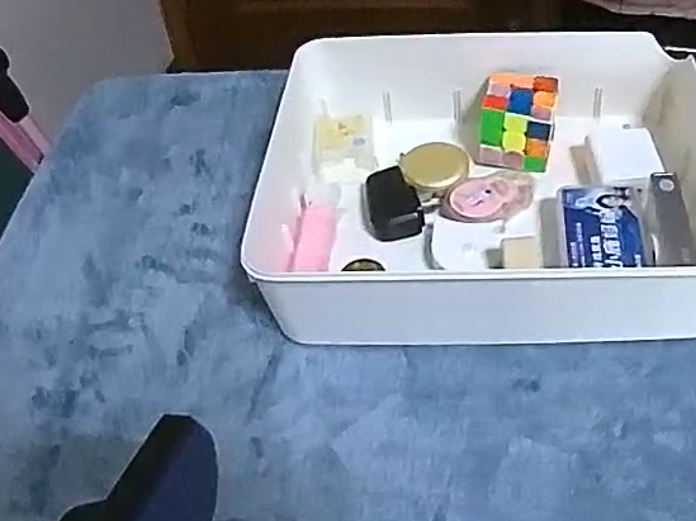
### In this photo, would you say the gold lid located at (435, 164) is down or up from the white tray located at (413, 84)?
down

### What horizontal direction, left or right, takes the white tray located at (413, 84) to the colour cube located at (519, 107) in this picture?
right

### Do you think the colour cube located at (519, 107) is too wide for the gripper fingers if they open to 4 inches?
No.

### Express, in the camera's frame, the shift needed to bring the gold lid located at (435, 164) to the location of the colour cube located at (519, 107): left/right, up/down, forward/back. Give it in inches. Positive means right and down and forward.
[2.5, -1.6, -0.8]

